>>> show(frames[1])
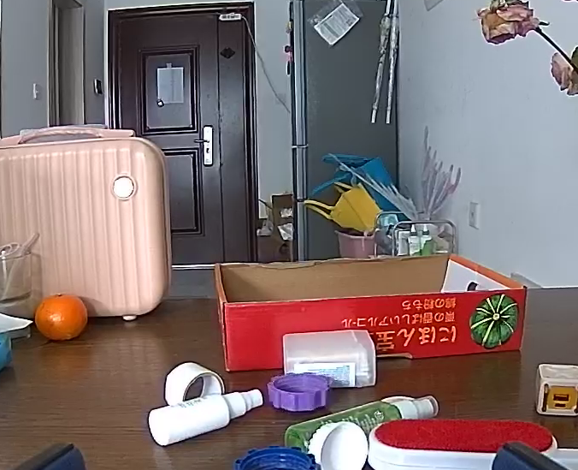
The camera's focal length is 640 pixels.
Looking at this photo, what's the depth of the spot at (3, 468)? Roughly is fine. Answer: 41cm.
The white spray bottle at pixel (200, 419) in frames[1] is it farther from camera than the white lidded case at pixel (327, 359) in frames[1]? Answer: No.
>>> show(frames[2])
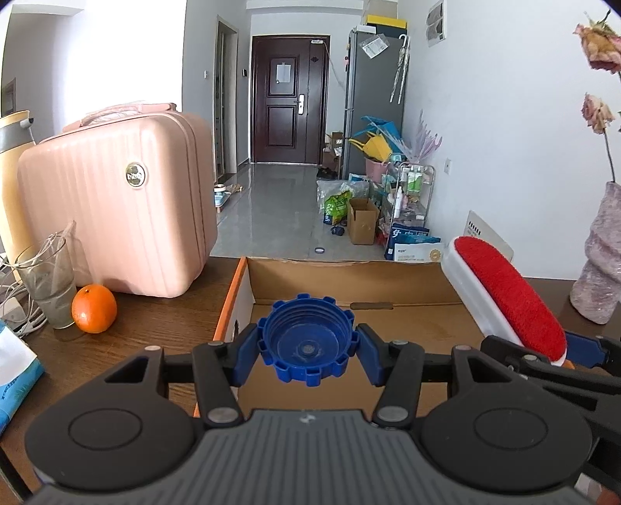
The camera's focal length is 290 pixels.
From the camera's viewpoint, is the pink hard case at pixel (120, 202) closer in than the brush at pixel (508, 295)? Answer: No.
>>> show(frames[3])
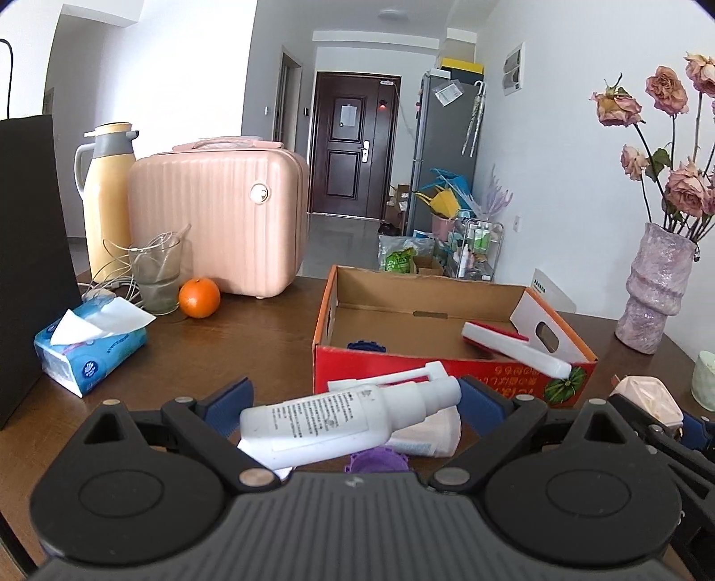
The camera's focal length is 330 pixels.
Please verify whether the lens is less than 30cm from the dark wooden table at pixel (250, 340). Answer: No.
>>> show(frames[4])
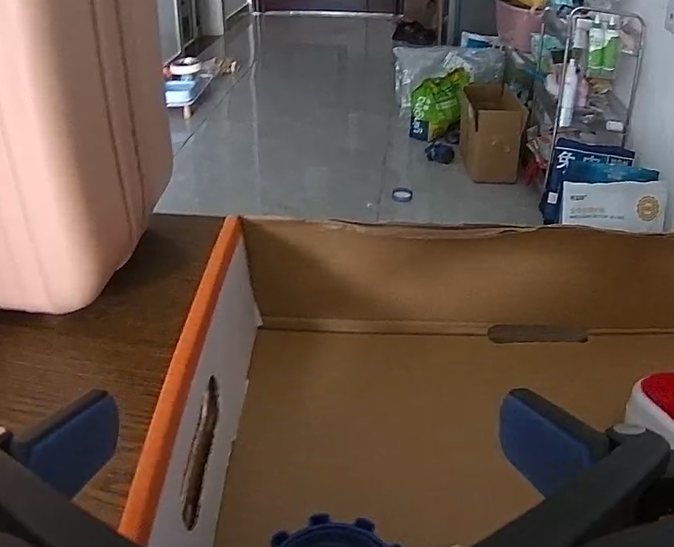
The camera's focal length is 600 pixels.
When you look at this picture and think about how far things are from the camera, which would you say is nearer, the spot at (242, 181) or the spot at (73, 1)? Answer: The spot at (73, 1).
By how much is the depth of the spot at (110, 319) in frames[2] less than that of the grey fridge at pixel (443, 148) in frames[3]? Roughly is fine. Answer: 239cm.
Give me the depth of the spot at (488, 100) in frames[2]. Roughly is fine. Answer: 100cm.
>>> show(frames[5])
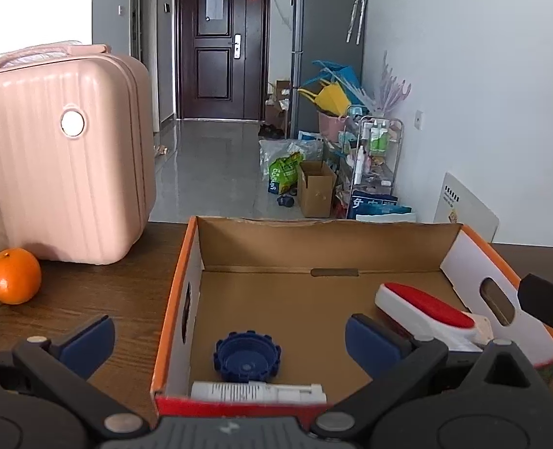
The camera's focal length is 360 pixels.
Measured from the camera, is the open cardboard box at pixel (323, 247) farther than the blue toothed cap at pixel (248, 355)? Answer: Yes.
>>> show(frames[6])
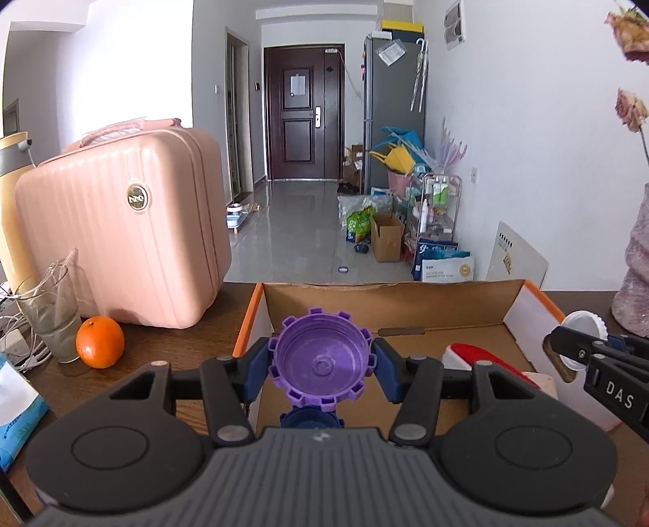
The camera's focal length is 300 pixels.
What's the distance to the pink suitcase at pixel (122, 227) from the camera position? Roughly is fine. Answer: 26cm.
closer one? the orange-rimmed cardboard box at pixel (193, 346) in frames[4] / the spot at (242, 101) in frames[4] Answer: The orange-rimmed cardboard box at pixel (193, 346) in frames[4].
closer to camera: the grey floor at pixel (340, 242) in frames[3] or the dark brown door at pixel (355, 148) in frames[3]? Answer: The grey floor.
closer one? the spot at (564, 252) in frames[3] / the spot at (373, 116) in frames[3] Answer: The spot at (564, 252) in frames[3].
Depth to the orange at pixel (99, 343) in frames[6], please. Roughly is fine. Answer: 26cm.
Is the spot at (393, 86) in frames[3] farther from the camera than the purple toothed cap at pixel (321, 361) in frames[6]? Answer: Yes.
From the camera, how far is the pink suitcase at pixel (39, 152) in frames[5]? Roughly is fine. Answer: 30cm.
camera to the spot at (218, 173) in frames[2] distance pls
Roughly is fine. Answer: 330cm.
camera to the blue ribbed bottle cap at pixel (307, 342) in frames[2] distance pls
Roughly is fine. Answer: 15cm.
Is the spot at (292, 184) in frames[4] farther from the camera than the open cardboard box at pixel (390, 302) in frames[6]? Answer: Yes.
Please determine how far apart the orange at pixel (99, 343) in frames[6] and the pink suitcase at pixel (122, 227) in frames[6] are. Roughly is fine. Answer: 13cm.
